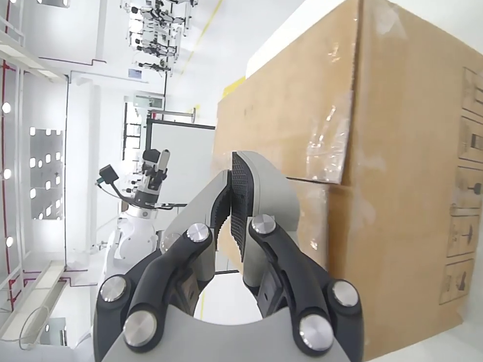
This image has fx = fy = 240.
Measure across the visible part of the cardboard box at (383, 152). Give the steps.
Actual span ~ 24.4 cm
Edge pixels: (296, 39), (472, 268)
Span in pixels = sqrt((472 - 296)**2 + (268 - 39)**2) = 289 px
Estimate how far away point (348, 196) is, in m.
0.143
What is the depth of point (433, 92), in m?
0.160
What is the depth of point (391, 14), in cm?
14.2
